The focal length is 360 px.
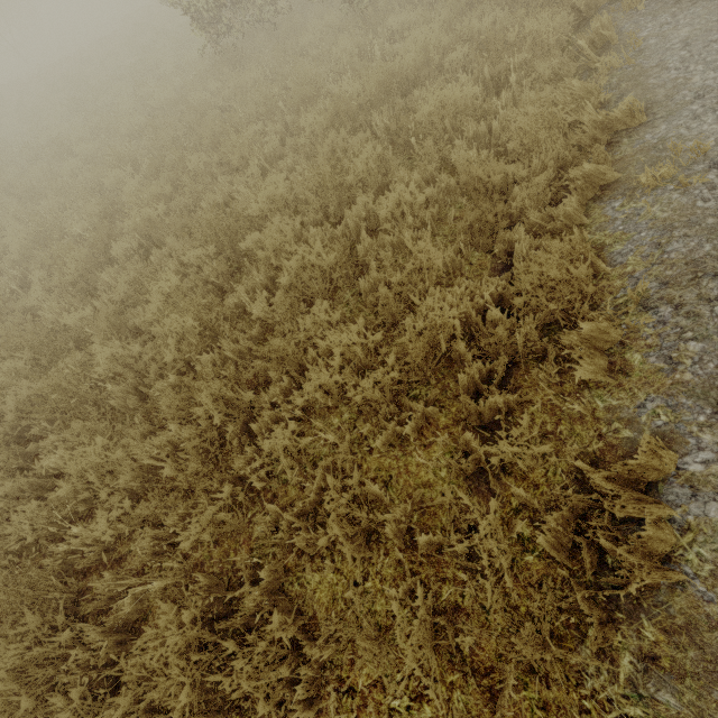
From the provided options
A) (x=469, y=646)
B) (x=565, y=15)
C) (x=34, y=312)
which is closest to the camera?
(x=469, y=646)

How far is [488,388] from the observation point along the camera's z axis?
302 cm

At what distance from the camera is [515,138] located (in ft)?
13.2

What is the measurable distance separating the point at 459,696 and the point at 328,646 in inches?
32.6

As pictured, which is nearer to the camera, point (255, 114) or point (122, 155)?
point (255, 114)

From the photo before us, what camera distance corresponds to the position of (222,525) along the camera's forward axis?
2889 millimetres

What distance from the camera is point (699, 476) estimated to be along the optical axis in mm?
1955

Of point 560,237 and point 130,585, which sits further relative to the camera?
point 560,237

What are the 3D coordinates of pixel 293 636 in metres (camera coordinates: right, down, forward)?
(-0.45, 1.89, 2.45)

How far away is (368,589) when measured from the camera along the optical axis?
2.53 meters

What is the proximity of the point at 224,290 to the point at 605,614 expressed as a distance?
4.92m

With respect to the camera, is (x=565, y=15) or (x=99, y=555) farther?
(x=565, y=15)

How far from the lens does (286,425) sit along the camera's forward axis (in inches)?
128

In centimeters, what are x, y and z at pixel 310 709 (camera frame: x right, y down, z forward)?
(-30, 214, 219)

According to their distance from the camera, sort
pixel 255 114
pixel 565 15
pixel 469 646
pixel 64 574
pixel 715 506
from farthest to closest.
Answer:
1. pixel 255 114
2. pixel 565 15
3. pixel 64 574
4. pixel 469 646
5. pixel 715 506

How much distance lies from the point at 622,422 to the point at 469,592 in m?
1.49

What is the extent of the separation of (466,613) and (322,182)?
4598mm

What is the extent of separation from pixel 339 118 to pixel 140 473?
5.52 m

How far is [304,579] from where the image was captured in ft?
8.86

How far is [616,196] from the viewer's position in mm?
3248

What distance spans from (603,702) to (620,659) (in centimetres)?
24

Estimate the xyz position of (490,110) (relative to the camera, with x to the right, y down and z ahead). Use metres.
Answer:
(1.68, -3.17, 4.57)

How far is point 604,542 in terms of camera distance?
6.47ft
